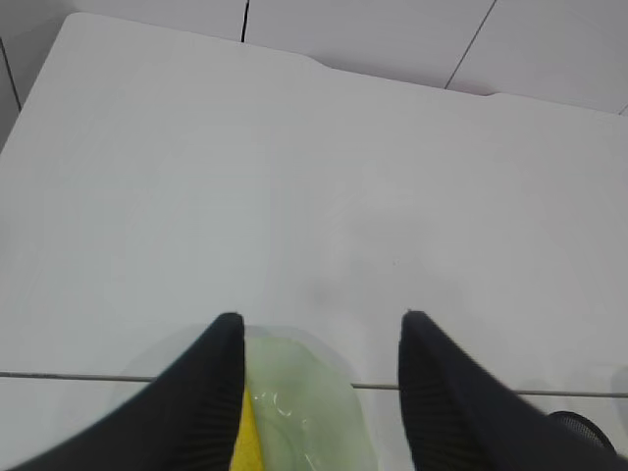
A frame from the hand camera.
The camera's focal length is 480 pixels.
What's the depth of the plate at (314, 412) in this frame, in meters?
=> 0.484 m
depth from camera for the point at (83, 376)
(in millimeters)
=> 470 mm
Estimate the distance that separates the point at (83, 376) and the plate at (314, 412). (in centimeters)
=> 22.7 cm
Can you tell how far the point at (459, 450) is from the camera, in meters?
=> 0.078 m
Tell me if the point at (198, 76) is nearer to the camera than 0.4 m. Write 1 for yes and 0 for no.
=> 0
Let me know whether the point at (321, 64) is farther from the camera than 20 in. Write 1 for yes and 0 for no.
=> 1
